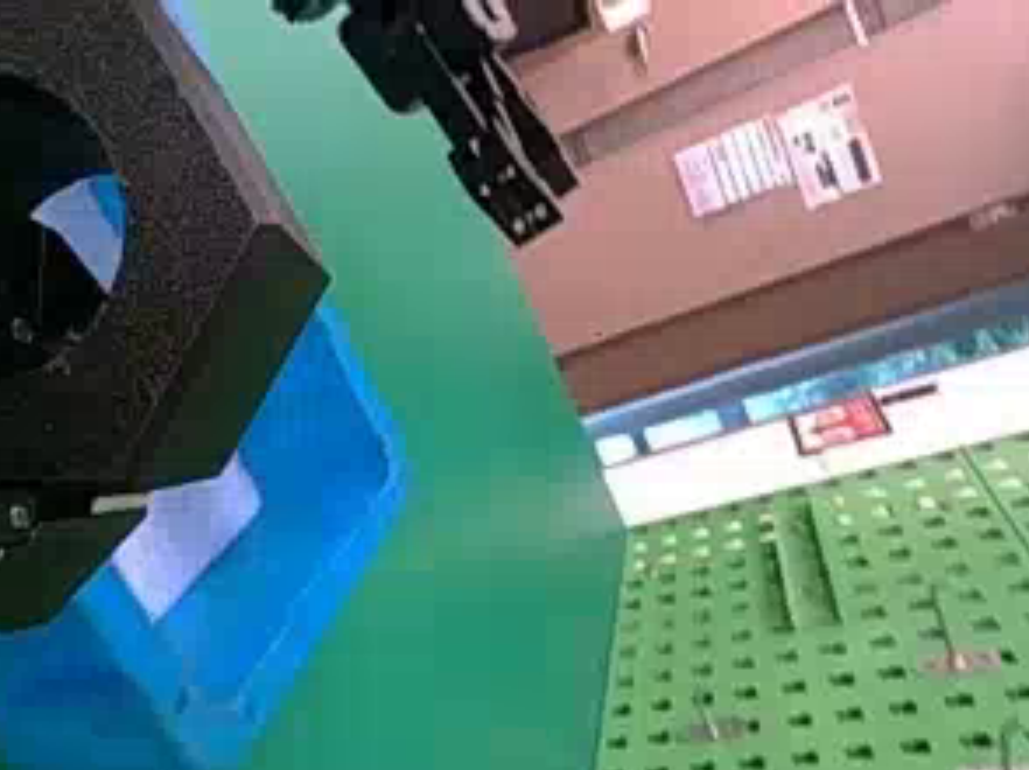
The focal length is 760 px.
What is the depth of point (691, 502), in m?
1.506
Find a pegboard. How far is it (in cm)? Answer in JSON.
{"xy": [775, 635], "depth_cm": 92.7}
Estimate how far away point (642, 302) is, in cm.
272.9
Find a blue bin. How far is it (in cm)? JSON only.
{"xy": [117, 701], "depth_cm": 26.3}
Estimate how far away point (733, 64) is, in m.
2.477
